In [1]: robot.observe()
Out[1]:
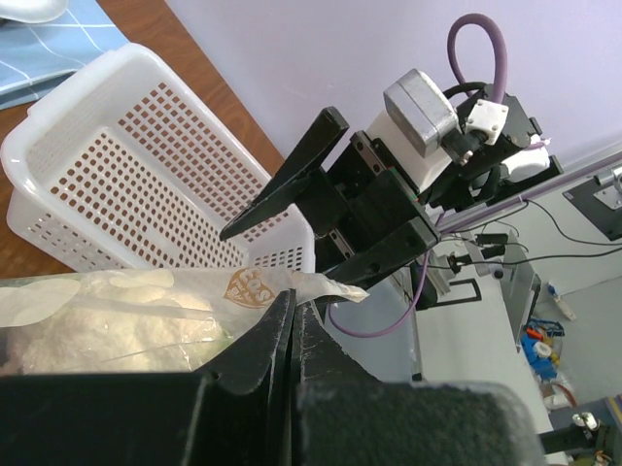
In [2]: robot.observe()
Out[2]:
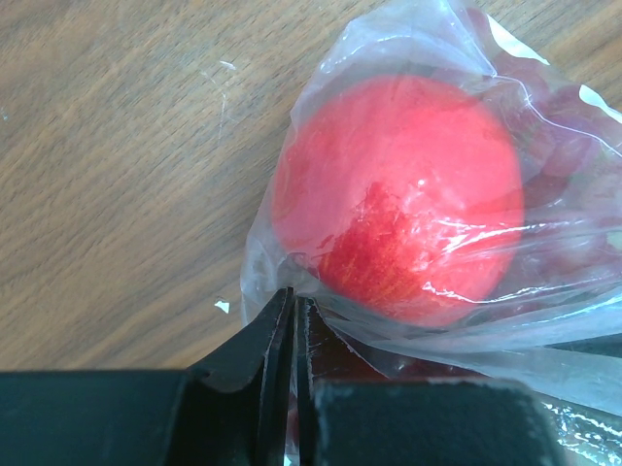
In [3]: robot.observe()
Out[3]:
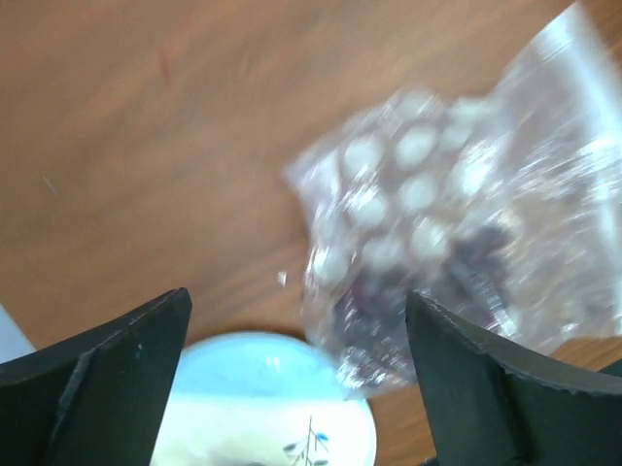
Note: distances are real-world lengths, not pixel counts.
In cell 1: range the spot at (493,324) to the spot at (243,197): 239.4 cm
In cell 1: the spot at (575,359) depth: 246.2 cm
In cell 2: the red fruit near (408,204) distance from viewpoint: 10.4 cm
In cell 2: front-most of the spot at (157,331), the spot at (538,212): the spot at (538,212)
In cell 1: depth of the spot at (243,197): 55.1 cm
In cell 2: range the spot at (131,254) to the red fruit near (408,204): 13.4 cm
